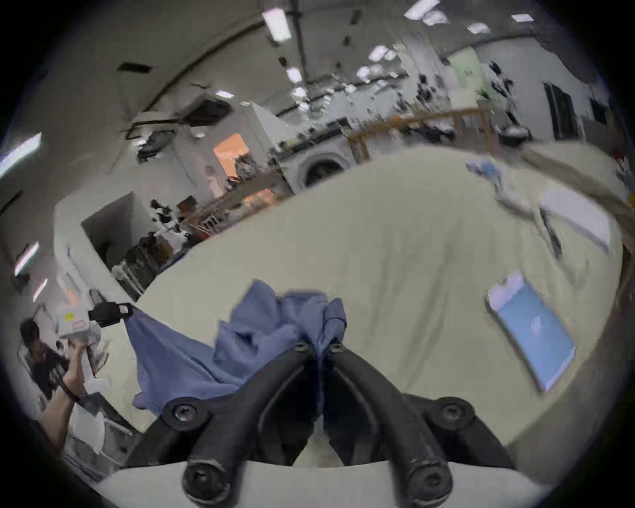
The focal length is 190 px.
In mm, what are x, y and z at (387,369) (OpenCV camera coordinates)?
(81, 135, 183)

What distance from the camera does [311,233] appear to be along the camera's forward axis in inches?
21.35

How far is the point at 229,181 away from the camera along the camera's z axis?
137.75 inches

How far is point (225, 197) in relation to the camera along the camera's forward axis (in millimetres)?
1589

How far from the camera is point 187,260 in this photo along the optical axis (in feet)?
3.198

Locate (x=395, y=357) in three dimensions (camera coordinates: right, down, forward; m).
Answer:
(0.093, 0.124, 0.191)

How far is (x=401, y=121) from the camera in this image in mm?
1210

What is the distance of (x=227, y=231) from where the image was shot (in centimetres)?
111.9

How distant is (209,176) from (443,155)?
6773 millimetres

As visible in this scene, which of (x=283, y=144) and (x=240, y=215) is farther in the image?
(x=283, y=144)

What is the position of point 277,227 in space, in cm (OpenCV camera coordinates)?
(-15.9, -10.7, 72.7)

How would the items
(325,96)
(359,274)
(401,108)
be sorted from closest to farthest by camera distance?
(359,274) < (401,108) < (325,96)

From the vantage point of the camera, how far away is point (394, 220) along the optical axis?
41.2 centimetres

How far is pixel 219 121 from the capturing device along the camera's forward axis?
4.794 metres

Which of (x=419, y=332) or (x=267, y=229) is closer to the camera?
(x=419, y=332)

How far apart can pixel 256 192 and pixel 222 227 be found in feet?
11.223

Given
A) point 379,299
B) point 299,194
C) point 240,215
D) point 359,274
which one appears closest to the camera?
point 379,299

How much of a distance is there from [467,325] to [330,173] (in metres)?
1.541

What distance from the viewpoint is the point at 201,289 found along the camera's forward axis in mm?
564

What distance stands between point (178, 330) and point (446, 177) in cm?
93.7

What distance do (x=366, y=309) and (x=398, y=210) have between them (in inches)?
11.27

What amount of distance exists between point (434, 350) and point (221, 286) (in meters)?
0.552

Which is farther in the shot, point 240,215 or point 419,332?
point 240,215
